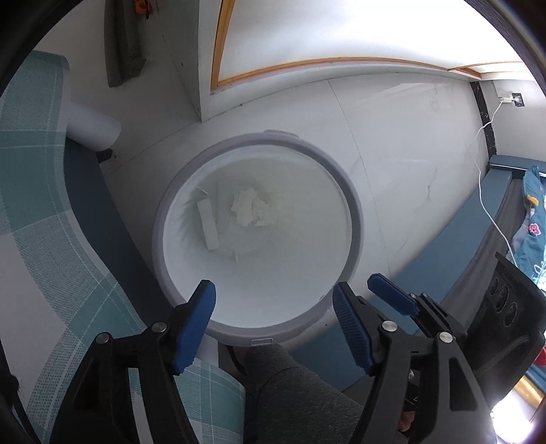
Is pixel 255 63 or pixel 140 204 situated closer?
pixel 255 63

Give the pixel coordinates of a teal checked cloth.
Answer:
(51, 222)

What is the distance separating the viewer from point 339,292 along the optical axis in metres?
0.097

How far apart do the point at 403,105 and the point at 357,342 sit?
69.1 cm

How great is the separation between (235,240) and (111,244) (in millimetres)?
213

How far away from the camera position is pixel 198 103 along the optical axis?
0.260 meters

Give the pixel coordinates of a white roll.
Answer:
(92, 129)

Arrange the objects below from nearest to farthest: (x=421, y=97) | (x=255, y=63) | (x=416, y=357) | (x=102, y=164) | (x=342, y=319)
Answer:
(x=416, y=357)
(x=342, y=319)
(x=255, y=63)
(x=102, y=164)
(x=421, y=97)

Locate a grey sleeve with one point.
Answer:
(290, 392)

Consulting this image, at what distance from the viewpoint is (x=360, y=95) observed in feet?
1.358

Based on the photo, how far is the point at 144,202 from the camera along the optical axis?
0.341 metres

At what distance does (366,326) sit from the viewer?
7.0 cm

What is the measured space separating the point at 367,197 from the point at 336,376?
1.477 feet

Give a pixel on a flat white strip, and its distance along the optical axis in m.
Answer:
[208,225], 0.339 m

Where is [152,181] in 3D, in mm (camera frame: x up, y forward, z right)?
(96, 338, -223)

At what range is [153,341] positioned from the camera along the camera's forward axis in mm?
61

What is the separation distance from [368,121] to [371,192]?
18.5cm

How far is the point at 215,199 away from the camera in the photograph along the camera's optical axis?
328 mm

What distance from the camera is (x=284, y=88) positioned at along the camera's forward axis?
0.346 meters

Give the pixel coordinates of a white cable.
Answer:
(488, 211)

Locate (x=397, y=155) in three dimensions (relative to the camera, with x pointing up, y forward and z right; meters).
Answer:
(0.220, 0.490, 0.354)

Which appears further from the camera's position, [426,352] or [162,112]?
[162,112]
